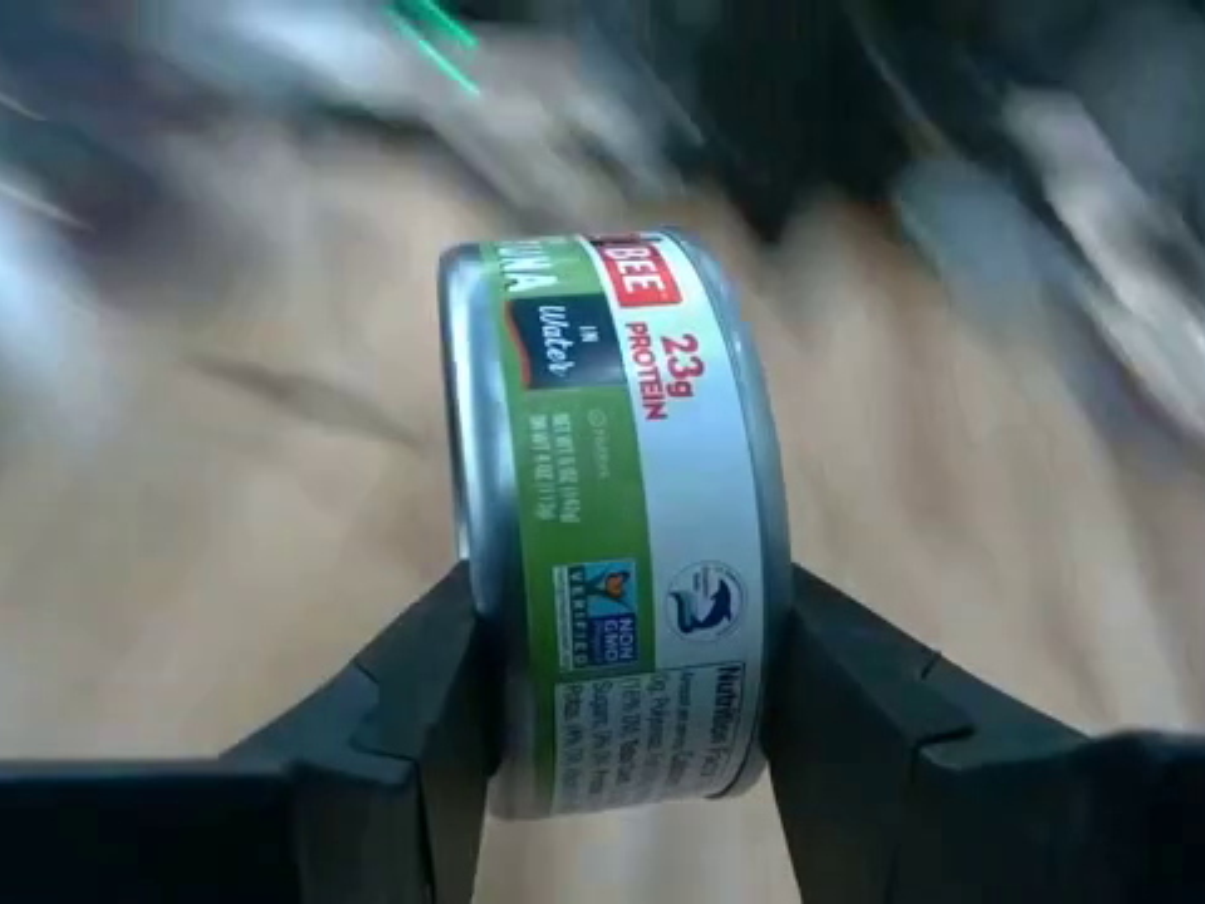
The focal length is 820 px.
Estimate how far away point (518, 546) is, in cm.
8.2
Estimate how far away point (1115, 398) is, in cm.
48.8
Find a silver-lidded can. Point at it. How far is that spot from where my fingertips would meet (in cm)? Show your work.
Where the fingertips would meet: at (620, 601), depth ~ 11.0 cm
Silver-lidded can: at (616, 448), depth ~ 8.4 cm
Ahead = object depth - fingertip depth = 8.4 - 11.0 = -2.6 cm
Right of the fingertips ~ -0.3 cm
Down from the fingertips ~ -2.0 cm
Distance = sqrt(ahead**2 + right**2 + down**2) = sqrt((-2.6)**2 + (-0.3)**2 + (-2.0)**2) = 3.3 cm
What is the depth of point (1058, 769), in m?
0.046
